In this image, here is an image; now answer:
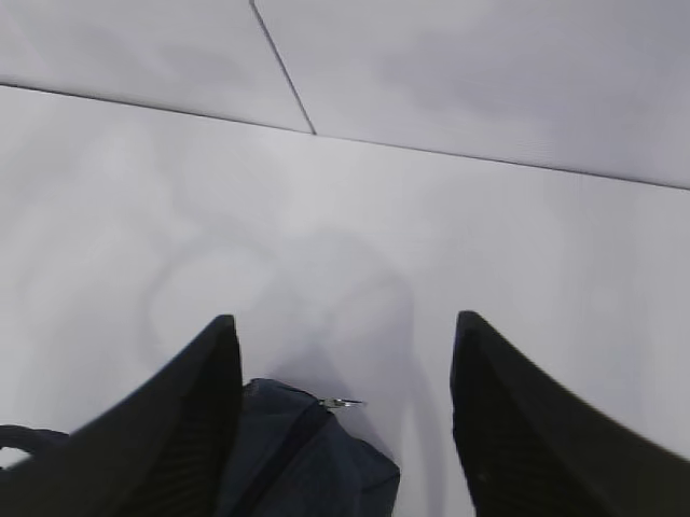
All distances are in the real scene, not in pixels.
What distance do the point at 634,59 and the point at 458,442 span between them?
0.263 metres

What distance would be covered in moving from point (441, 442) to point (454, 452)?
0.037 feet

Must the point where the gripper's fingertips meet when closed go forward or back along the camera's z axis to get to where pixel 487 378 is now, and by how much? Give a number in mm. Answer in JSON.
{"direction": "back", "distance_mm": 28}

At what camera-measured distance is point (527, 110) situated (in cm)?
36.7

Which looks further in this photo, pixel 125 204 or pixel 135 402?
pixel 125 204

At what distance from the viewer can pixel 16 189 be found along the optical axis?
0.522 m

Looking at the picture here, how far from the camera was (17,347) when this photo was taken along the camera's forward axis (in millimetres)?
470

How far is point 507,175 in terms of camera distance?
0.440 metres

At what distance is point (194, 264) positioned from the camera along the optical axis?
0.466 m

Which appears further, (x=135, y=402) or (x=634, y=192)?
(x=634, y=192)

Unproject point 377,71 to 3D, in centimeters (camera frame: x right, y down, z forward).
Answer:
(2.1, -11.7, 37.2)

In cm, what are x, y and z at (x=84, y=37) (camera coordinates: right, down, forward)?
(-21.8, -16.7, 44.2)

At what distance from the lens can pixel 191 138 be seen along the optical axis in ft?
1.662

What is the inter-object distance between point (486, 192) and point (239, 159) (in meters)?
0.224

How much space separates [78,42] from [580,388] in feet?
1.605

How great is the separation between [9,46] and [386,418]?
48.1 cm

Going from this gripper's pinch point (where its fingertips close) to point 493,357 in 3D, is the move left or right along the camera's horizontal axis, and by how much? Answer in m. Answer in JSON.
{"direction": "right", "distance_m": 0.027}

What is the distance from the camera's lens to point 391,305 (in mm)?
425

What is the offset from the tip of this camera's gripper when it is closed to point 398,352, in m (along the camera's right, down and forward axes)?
(0.041, 0.064, 0.292)

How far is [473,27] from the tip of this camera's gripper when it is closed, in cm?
24.3

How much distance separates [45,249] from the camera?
0.496m

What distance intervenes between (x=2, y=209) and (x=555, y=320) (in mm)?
512

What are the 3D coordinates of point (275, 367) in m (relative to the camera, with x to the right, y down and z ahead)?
(-0.058, 0.104, 0.426)

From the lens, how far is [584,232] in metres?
0.415
